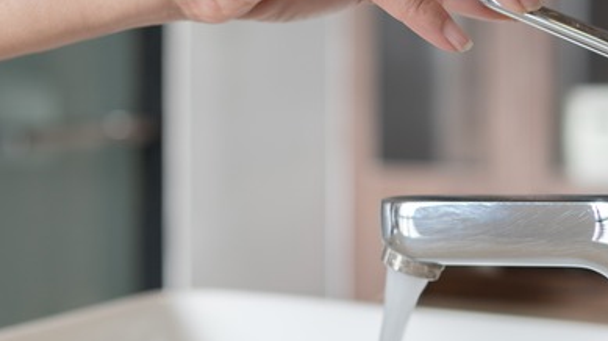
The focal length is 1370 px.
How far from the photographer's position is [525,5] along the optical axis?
0.51 metres

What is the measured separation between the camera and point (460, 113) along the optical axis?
3.03 m

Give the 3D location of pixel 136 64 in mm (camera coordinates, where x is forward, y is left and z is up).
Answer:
(2931, 359, 227)

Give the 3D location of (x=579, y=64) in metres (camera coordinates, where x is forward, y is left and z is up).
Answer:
(2.87, -0.57, 0.22)

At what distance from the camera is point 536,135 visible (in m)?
2.94

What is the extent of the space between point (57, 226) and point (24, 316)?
197mm

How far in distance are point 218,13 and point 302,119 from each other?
8.52 ft

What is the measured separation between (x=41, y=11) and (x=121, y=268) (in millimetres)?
2463

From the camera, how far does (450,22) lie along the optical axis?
0.53 metres

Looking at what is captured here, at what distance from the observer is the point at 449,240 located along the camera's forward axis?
1.62 feet

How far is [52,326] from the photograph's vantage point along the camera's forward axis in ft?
2.50

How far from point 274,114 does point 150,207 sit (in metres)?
0.35

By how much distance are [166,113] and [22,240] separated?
0.43 m

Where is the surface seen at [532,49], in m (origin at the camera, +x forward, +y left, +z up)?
(2.89, -0.47, 0.25)

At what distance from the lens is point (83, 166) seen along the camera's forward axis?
9.27 ft

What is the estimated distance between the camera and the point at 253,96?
3.03m

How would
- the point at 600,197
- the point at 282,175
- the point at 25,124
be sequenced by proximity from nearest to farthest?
the point at 600,197, the point at 25,124, the point at 282,175

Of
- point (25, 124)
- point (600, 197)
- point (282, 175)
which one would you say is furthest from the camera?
point (282, 175)

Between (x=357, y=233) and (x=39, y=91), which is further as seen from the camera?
(x=357, y=233)

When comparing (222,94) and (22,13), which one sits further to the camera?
(222,94)

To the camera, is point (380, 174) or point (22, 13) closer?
point (22, 13)

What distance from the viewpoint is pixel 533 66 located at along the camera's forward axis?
291cm

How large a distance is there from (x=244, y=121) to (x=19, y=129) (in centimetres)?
56
